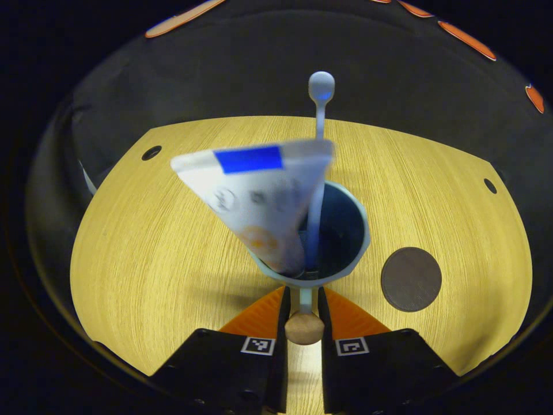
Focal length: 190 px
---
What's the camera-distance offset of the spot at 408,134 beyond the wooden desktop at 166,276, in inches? Around 5.1 inches.
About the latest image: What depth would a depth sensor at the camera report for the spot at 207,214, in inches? Around 12.0 inches.
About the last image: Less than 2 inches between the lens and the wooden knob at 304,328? Nope.
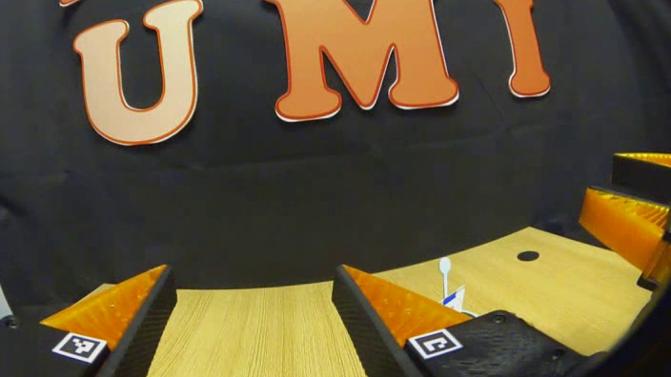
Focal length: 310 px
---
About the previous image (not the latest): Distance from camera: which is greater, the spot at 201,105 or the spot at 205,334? The spot at 201,105.
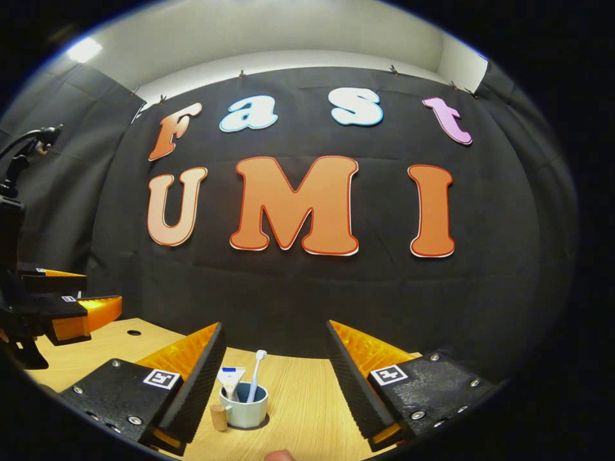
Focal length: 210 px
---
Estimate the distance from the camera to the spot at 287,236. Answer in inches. Around 21.4 inches.
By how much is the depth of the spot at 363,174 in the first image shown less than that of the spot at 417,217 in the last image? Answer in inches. 7.7 inches.
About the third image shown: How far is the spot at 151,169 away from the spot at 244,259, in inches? Around 25.7 inches.
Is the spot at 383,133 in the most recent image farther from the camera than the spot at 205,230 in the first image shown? Yep.
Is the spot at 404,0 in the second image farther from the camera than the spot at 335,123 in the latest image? Nope.
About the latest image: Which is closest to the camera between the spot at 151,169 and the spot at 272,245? The spot at 272,245.
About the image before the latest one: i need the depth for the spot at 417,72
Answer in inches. Around 15.1 inches.
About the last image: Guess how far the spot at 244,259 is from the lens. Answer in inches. Around 21.8 inches.
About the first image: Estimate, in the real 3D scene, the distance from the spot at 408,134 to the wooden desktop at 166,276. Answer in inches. Around 25.6 inches.
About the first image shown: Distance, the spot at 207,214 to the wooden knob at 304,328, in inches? Around 10.5 inches.
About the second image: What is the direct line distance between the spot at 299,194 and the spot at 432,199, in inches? Around 7.9 inches.
